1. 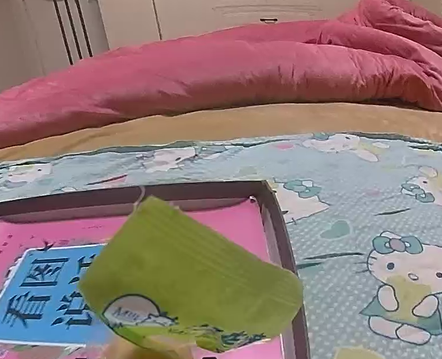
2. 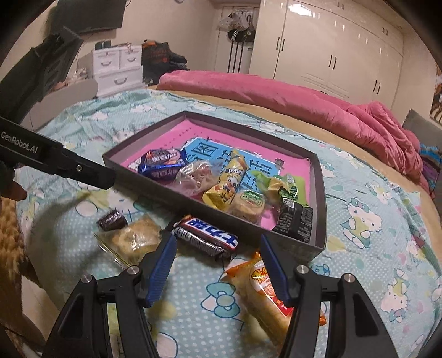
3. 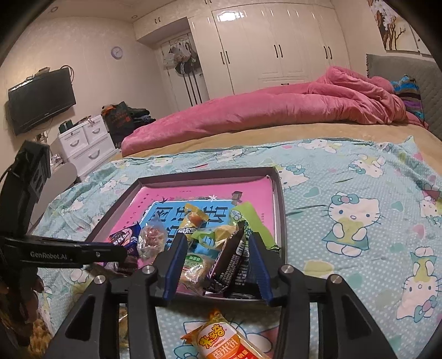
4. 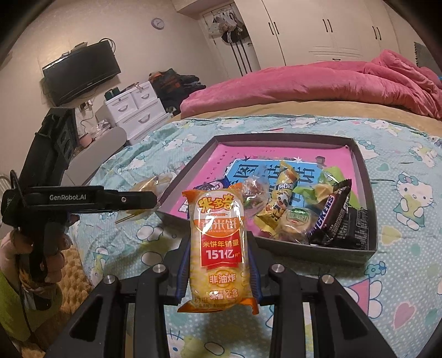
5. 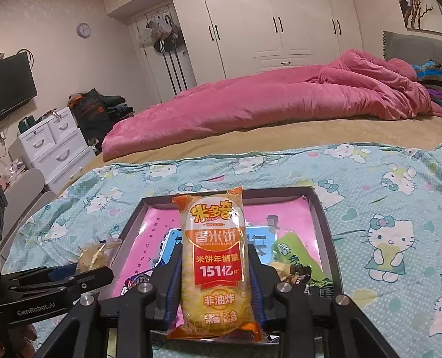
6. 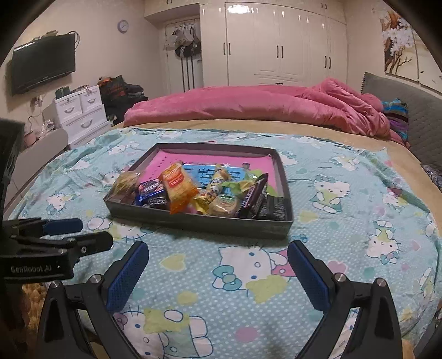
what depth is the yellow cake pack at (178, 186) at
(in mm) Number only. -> 225
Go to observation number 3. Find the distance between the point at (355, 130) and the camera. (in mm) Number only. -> 432
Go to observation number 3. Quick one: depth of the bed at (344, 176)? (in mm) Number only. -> 247
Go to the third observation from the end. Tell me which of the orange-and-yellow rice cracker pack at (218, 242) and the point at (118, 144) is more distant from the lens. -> point at (118, 144)
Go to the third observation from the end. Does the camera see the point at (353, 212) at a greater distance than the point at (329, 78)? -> nope
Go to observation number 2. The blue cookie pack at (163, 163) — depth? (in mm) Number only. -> 207
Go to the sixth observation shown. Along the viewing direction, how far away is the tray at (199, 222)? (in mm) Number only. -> 224
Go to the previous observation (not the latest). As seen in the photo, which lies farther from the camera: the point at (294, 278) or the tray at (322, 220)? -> tray at (322, 220)
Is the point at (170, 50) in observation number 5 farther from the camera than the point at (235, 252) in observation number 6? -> yep
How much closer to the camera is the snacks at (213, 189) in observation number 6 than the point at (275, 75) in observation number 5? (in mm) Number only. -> 788
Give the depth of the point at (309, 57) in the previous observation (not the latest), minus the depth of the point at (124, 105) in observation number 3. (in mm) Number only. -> 367
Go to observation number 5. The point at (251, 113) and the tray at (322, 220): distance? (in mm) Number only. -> 437
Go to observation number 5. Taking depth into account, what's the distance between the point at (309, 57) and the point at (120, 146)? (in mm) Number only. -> 2487
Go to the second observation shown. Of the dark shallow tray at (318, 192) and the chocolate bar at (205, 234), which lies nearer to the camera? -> chocolate bar
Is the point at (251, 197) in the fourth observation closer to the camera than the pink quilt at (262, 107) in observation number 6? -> yep
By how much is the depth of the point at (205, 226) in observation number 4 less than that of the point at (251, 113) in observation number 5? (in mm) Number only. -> 485
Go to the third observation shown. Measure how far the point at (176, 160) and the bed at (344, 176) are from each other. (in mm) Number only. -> 428
